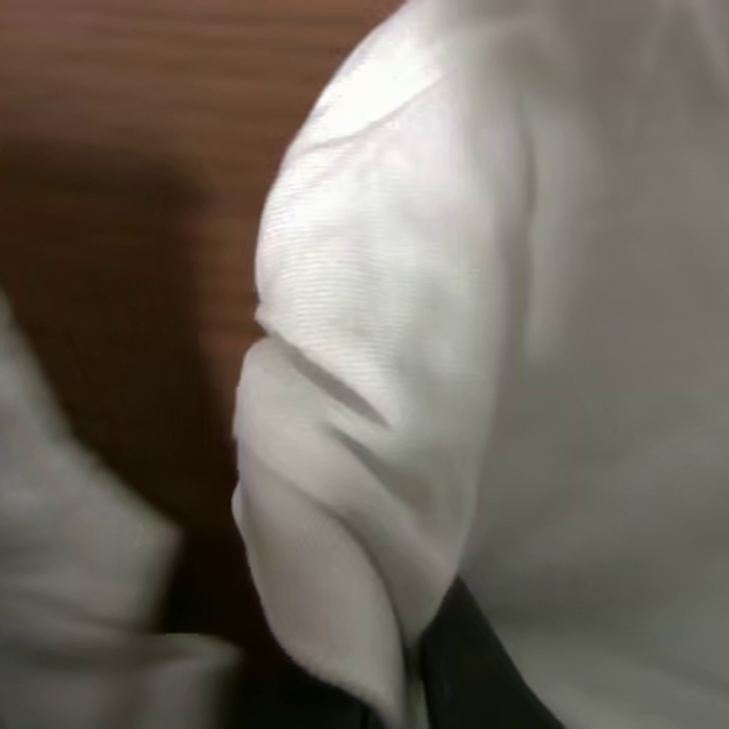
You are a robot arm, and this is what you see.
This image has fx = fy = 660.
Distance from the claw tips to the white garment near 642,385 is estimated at 5.0 centimetres.
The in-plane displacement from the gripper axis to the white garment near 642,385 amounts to 3.8 centimetres to the right and 2.5 centimetres up.
